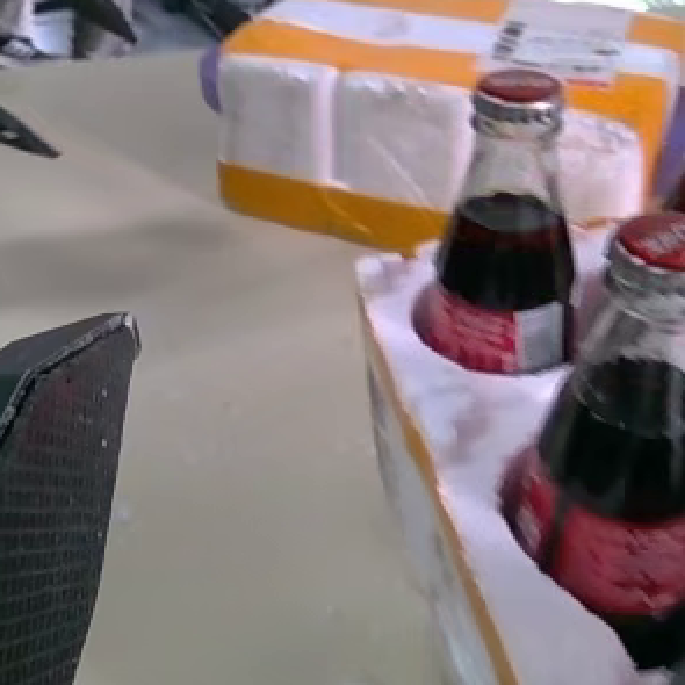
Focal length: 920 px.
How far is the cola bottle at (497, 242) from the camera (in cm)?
29.3
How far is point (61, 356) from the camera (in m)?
0.082
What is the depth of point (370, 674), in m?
0.318
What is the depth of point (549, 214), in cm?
29.1
